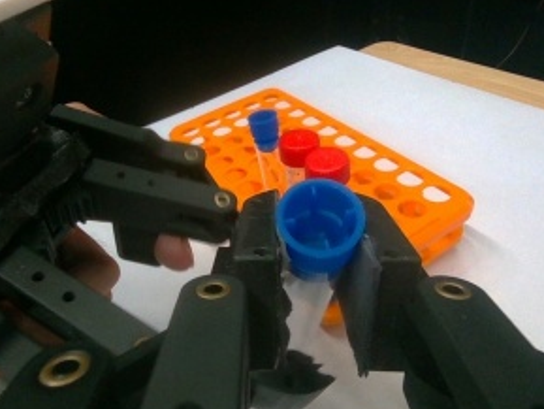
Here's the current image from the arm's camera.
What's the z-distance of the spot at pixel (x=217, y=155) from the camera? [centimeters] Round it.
34

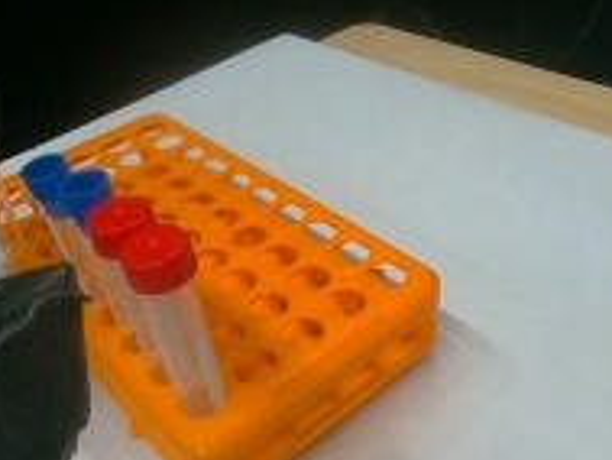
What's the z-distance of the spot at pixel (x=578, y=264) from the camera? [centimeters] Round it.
35

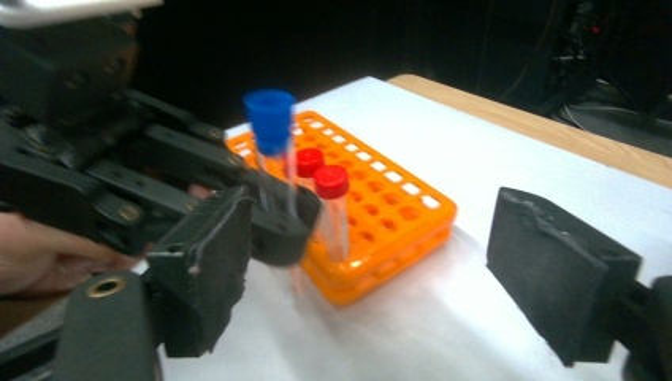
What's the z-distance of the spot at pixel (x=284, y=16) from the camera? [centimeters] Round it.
109

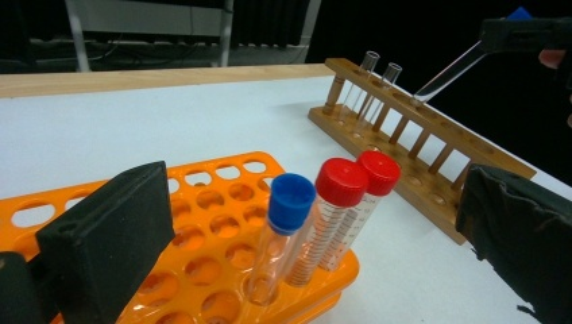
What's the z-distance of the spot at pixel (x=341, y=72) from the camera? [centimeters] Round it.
35

